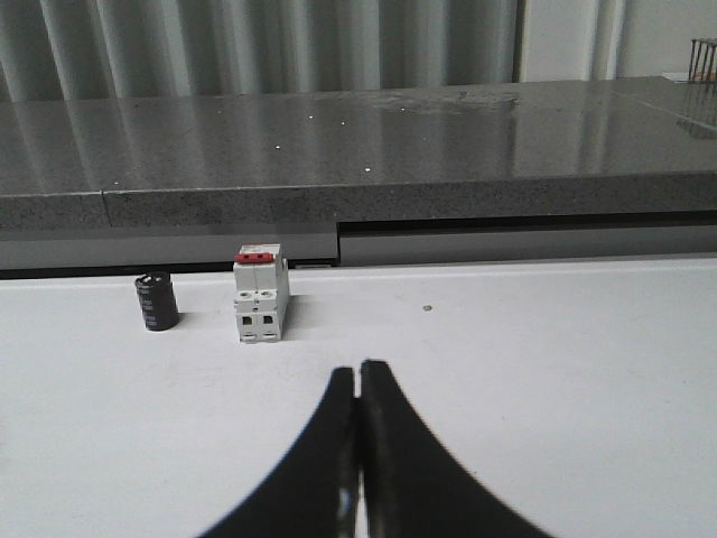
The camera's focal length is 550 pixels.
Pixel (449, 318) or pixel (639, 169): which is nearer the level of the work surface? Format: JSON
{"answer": "pixel (449, 318)"}
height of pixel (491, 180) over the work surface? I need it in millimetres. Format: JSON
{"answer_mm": 98}
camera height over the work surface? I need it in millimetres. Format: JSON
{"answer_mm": 268}
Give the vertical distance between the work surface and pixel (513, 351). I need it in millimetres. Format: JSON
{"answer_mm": 0}
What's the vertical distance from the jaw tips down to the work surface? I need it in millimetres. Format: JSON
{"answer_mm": 190}
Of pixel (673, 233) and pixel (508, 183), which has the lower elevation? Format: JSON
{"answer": "pixel (673, 233)"}
